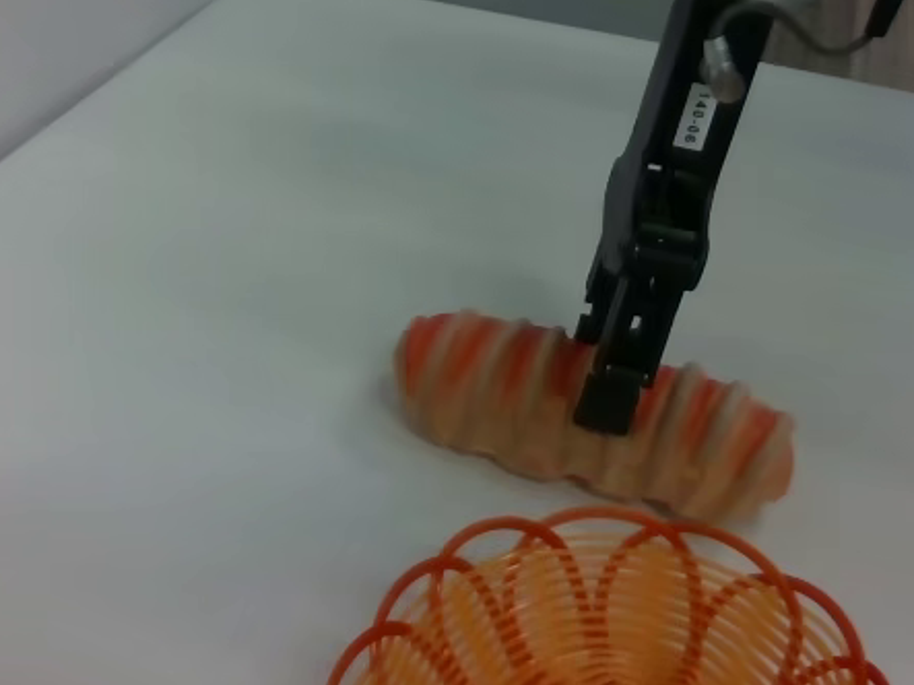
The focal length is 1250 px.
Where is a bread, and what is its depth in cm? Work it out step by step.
Position in the image: (498, 390)
Opposite edges: (395, 361), (792, 473)
Span in pixels = sqrt((792 - 395)^2 + (473 - 361)^2) = 412 px
Physical span: about 13.9 cm
Depth = focal length * physical span / span in pixels = 1250 * 13.9 / 412 = 42.2 cm
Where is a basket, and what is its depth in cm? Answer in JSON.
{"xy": [611, 657], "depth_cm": 35.5}
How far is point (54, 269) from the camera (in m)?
0.542
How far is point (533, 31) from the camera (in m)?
0.794
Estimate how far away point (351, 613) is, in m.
0.389
